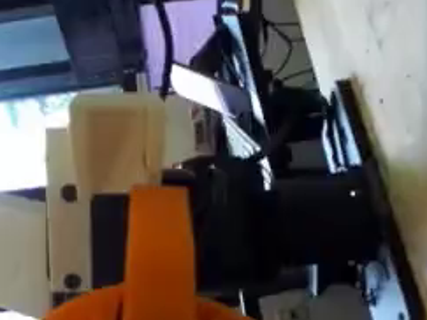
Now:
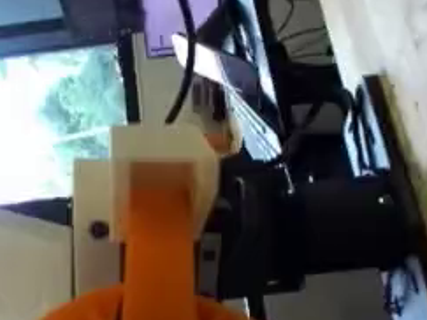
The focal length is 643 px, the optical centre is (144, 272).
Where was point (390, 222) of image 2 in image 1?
[361, 211]
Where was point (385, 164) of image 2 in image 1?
[357, 160]
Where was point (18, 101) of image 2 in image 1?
[25, 141]
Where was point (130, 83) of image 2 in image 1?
hidden
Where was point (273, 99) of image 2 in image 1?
[261, 120]
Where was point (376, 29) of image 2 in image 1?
[345, 35]
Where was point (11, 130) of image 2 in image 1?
[18, 170]
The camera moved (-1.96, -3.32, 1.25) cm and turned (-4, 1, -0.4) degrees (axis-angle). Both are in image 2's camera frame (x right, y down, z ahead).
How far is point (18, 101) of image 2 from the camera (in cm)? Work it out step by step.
In image 1: (25, 141)
Lens distortion: small
Without the rotation = (25, 141) rotated by (4, -1, 0.4) degrees = (12, 92)
Shift in y = 92 − 101 = -9 px, too small to triangulate
Estimated depth ≈ 230.7 cm
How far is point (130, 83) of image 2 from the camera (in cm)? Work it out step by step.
In image 1: hidden, so can't triangulate
Estimated depth ≈ 209.3 cm
